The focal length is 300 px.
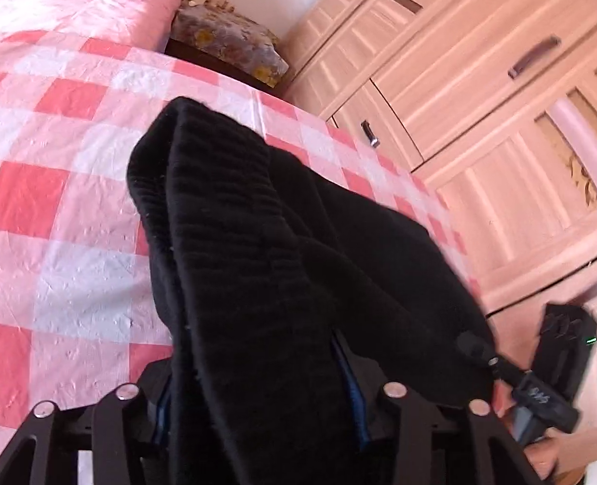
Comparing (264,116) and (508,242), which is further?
(508,242)

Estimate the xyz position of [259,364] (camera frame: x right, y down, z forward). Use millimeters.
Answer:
(-10, 34, 77)

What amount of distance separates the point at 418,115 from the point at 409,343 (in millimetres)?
754

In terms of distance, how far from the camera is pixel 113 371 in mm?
121

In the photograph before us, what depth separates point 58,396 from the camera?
3.80 inches

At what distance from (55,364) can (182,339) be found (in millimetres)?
93

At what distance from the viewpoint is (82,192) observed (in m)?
0.153

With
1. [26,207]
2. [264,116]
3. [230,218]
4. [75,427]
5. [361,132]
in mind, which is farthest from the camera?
[361,132]

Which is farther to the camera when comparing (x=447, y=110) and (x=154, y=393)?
(x=447, y=110)

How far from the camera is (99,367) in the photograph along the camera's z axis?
0.386 ft

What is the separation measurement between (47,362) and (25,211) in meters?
0.093

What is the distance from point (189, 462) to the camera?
0.064 meters

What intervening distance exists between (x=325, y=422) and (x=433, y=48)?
97.5 cm

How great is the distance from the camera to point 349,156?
406mm

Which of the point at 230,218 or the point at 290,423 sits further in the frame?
the point at 230,218

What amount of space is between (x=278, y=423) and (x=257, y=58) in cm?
135.6

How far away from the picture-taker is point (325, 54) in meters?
1.097

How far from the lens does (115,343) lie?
129mm

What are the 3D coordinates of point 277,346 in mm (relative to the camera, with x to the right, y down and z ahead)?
(-6, 30, 83)

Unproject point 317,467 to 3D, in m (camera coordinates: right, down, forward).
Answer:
(0.007, 0.062, 0.066)

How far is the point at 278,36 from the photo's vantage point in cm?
137.7

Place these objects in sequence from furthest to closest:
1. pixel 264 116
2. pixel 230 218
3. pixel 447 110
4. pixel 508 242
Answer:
pixel 447 110 > pixel 508 242 > pixel 264 116 > pixel 230 218

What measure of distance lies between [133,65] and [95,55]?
47mm
